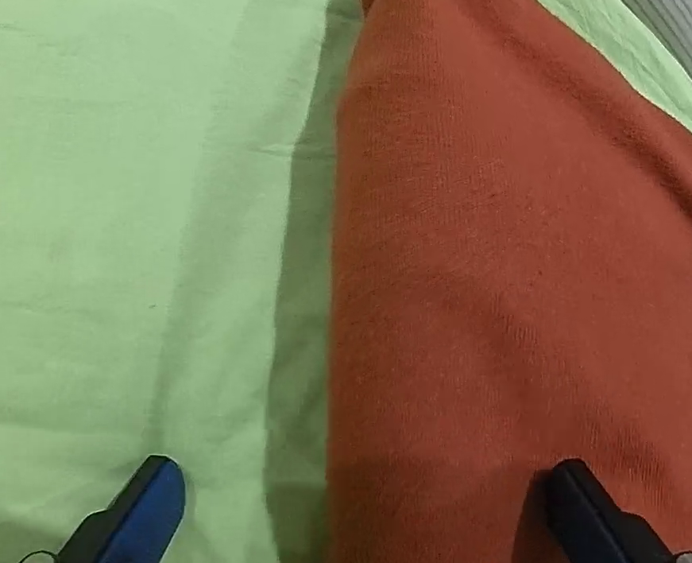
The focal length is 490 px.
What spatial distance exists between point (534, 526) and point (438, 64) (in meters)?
0.12

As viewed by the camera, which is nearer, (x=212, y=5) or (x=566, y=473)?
(x=566, y=473)

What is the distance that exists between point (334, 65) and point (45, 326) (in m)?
0.12

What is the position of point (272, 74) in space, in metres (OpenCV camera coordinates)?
(-0.023, -0.063, 0.138)

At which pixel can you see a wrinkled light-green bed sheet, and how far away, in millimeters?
(18,151), 96 millimeters

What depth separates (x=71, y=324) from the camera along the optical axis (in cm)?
9.5

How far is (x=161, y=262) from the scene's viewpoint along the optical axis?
110mm

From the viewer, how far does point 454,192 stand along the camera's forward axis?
0.12 metres

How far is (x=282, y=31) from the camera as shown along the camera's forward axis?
0.14 meters

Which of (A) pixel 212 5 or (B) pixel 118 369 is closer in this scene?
(B) pixel 118 369

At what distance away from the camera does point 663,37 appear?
34.0 centimetres

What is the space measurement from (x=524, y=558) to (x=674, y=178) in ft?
0.54

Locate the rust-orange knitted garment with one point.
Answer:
(517, 286)

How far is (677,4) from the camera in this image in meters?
0.30

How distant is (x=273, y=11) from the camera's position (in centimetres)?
14.6

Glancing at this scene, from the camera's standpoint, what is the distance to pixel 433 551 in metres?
0.09

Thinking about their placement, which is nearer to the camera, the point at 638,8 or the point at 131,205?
the point at 131,205

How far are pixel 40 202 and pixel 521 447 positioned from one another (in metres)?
0.12

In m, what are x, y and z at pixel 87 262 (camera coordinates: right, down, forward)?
(-0.058, -0.005, 0.100)
